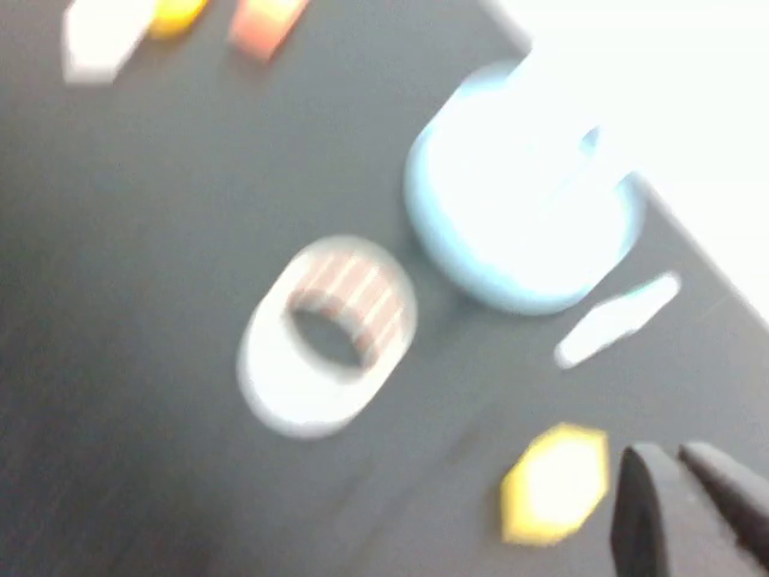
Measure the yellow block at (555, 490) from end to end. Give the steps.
Physical size ~ 8.3 cm
Endpoints: (555, 427), (555, 542)
Apparent size = 542 - 427 = 115 px
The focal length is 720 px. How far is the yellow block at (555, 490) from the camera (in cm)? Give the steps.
Distance from the camera = focal length * physical size / apparent size = 720 * 8.3 / 115 = 52.0 cm
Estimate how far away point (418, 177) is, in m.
0.592
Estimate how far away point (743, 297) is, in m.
0.691
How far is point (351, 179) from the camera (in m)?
0.574
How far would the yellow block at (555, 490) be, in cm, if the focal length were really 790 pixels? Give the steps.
Distance from the camera = focal length * physical size / apparent size = 790 * 8.3 / 115 = 57.0 cm
